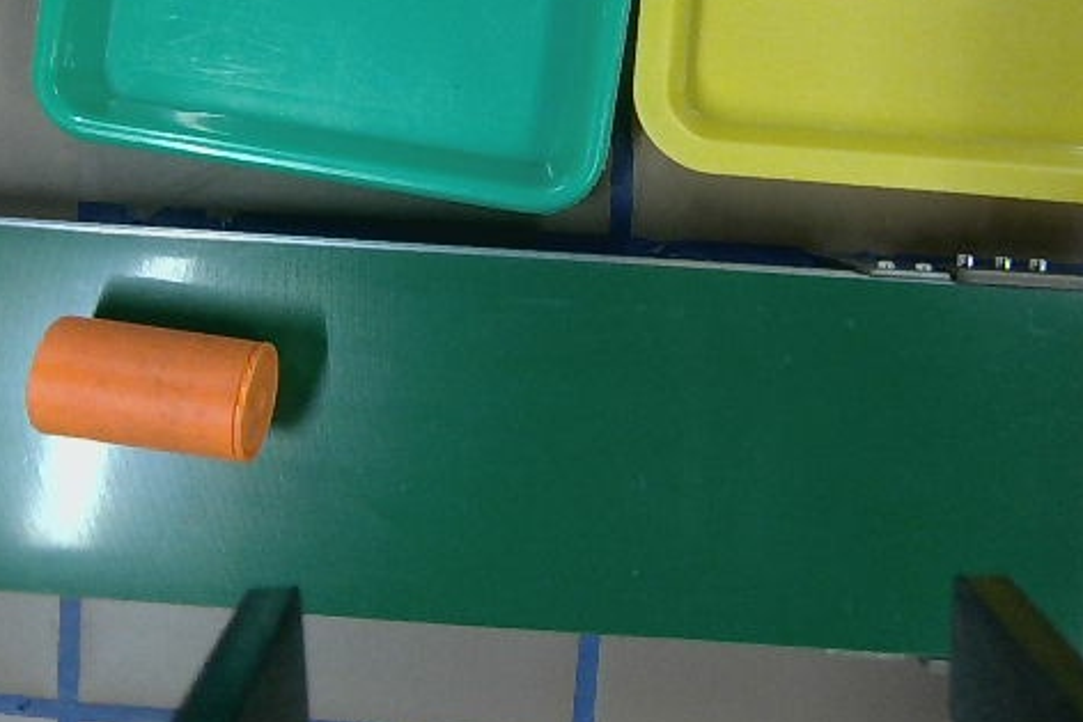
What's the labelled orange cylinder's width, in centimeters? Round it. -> 4
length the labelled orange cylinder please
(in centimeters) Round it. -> 9
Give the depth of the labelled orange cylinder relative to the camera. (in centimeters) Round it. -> 40
